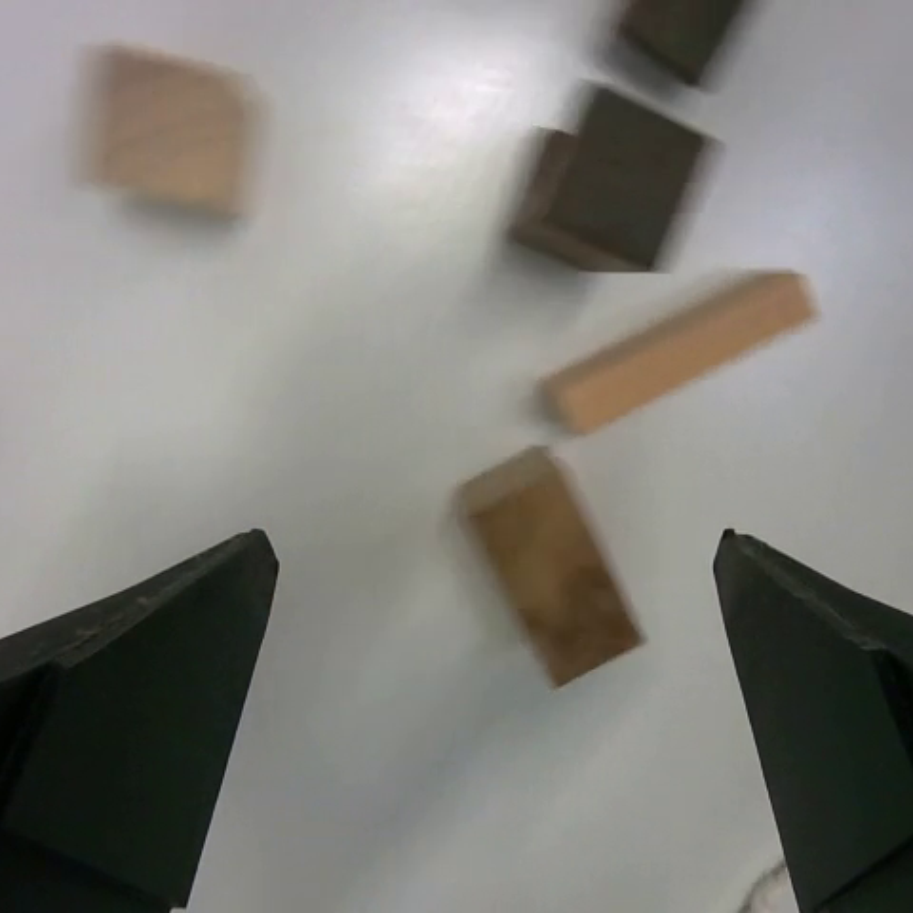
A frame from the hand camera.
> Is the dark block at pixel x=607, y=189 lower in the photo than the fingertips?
No
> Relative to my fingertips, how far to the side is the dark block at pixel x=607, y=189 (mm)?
Right 24 mm
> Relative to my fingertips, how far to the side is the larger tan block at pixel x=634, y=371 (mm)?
Right 36 mm
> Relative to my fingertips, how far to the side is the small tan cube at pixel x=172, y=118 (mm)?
Left 71 mm
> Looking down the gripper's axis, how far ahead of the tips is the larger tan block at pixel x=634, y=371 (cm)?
6.3 cm
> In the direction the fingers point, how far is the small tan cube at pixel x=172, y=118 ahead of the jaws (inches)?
3.2 in
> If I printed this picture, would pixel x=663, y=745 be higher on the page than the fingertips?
No
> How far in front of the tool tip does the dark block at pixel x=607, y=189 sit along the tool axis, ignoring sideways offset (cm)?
5.8 cm
